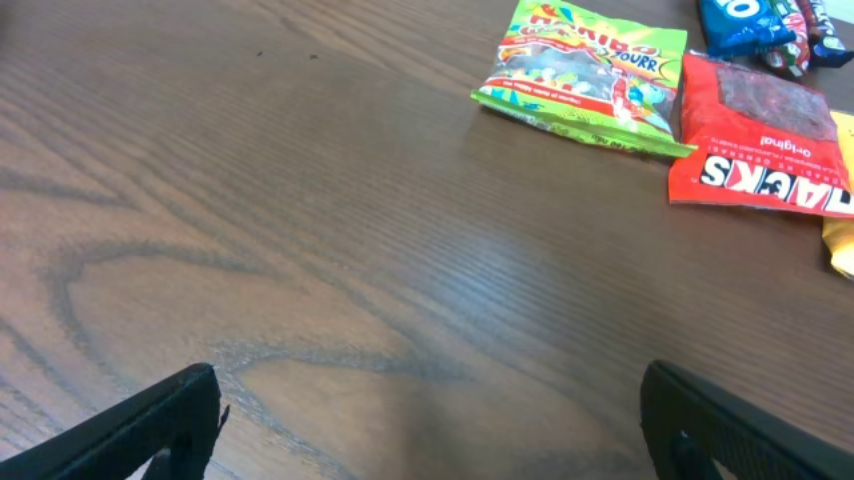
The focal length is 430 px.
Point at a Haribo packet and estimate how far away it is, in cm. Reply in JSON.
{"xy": [582, 80], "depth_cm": 29.2}
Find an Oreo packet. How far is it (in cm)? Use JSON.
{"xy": [745, 28], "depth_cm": 35.1}
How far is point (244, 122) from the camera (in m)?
0.270
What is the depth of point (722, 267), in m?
0.250
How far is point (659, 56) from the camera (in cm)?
33.9
